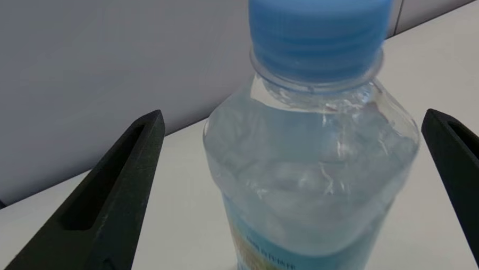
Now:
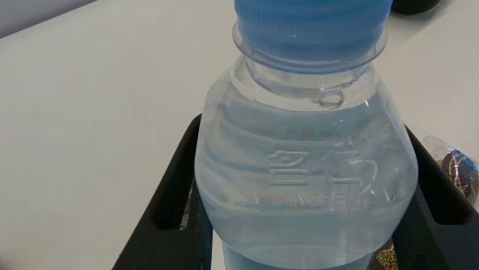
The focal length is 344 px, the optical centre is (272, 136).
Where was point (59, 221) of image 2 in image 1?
out of view
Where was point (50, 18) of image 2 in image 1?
hidden
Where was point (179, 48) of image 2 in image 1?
hidden
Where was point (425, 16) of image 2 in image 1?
out of view
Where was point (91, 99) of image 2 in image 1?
out of view
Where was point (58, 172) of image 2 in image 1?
out of view
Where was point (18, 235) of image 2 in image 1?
out of view
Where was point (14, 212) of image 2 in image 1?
out of view
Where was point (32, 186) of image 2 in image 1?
out of view
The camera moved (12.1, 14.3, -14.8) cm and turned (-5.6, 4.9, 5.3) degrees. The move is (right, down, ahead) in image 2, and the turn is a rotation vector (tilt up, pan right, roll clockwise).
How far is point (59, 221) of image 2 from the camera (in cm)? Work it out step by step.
In image 1: out of view, so can't triangulate
Estimated depth ~ 25.0 cm
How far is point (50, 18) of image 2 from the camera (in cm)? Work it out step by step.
In image 1: hidden, so can't triangulate
Estimated depth ~ 41.3 cm
